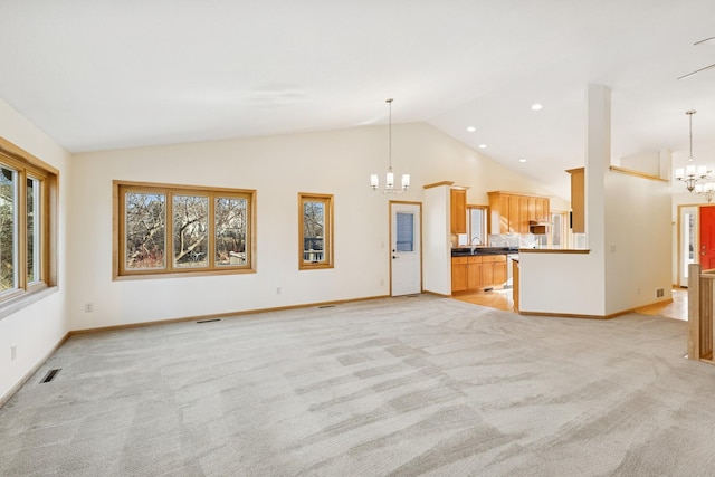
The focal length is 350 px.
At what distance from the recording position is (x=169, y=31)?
200 centimetres

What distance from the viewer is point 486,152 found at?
8.44 m

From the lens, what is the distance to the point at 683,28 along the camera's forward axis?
3.60m

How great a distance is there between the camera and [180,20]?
192cm

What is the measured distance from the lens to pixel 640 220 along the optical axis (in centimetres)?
577

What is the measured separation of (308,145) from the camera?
20.3 feet

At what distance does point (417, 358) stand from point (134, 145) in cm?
446

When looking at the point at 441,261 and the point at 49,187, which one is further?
the point at 441,261

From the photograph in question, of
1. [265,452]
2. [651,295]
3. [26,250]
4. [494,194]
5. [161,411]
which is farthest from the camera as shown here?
[494,194]

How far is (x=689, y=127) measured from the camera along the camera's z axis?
19.2 feet

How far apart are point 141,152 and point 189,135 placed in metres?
0.84

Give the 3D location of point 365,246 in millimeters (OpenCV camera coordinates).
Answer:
(164, 153, 6836)

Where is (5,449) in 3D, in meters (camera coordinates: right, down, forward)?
(-2.10, 1.26, 2.08)

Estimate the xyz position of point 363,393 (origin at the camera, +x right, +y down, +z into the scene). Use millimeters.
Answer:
(49, 1233, 2779)

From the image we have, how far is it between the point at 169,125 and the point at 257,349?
2.70 metres

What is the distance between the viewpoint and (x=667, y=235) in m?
6.41

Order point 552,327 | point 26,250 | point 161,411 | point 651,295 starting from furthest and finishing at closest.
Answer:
point 651,295, point 552,327, point 26,250, point 161,411

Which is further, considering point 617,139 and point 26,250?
point 617,139

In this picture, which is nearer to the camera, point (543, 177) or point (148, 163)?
point (148, 163)

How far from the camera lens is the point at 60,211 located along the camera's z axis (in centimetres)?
412

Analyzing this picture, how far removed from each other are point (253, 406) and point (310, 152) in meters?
4.54

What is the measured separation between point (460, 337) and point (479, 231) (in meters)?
5.03

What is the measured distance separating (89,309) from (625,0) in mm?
6718
